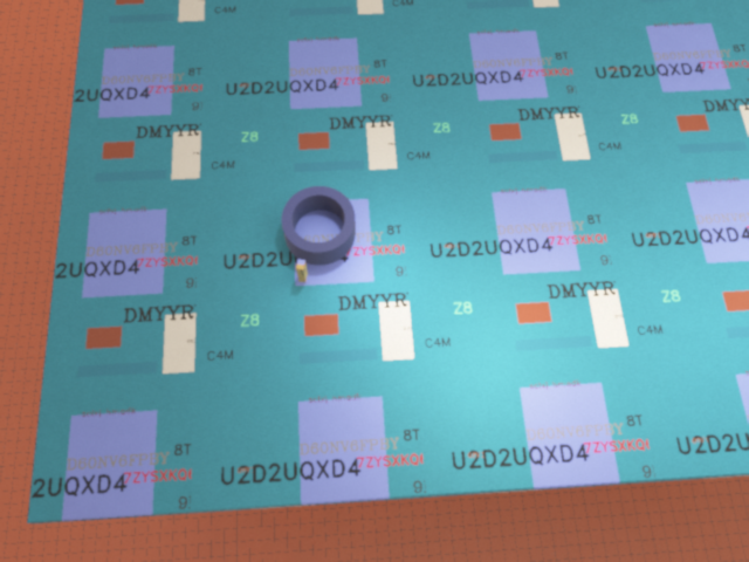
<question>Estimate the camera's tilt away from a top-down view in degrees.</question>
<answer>21</answer>
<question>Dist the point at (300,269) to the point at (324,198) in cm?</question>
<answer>12</answer>
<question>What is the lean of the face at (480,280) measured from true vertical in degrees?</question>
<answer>90</answer>
